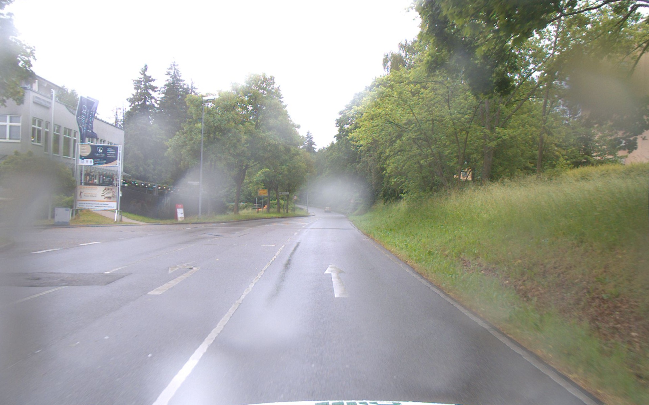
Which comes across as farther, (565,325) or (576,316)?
(576,316)

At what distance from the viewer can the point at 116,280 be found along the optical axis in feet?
34.2

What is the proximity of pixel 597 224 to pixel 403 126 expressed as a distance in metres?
16.2

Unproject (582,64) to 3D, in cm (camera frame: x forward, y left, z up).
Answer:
(1725, -801, 408)

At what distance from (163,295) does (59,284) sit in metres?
2.38

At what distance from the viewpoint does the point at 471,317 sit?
286 inches

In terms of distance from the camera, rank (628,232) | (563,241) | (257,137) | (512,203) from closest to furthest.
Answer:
1. (628,232)
2. (563,241)
3. (512,203)
4. (257,137)

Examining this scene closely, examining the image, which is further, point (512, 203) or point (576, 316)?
point (512, 203)

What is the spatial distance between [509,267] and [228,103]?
32.7m

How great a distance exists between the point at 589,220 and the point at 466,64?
4481mm

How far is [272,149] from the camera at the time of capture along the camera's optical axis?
50011mm

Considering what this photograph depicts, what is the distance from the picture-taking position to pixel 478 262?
46.8 ft

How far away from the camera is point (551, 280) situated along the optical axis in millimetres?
10790

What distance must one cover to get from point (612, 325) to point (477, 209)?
42.6 feet

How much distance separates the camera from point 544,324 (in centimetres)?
659

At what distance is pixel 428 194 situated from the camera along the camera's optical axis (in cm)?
3399

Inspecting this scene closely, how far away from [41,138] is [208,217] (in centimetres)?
1489

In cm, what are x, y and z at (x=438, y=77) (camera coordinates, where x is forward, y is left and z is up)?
(1458, -291, 310)

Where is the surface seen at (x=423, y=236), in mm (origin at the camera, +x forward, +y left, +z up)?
(22460, -3840, -1449)

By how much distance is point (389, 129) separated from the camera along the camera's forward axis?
2989 centimetres

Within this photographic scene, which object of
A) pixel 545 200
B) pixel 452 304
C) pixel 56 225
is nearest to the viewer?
pixel 452 304

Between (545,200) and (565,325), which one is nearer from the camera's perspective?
(565,325)

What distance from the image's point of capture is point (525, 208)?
614 inches
